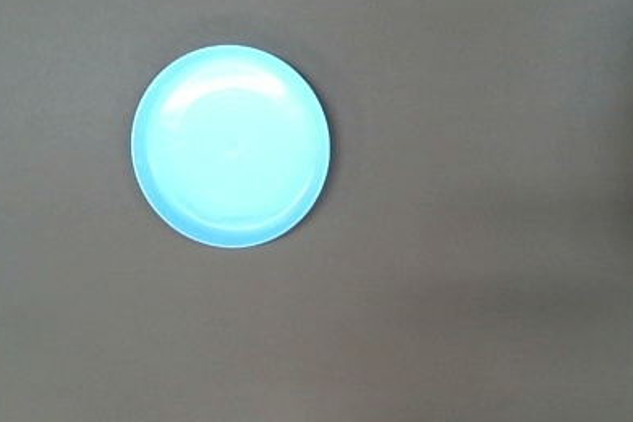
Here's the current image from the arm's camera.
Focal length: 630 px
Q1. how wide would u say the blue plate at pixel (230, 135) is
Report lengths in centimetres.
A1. 18.5 cm.

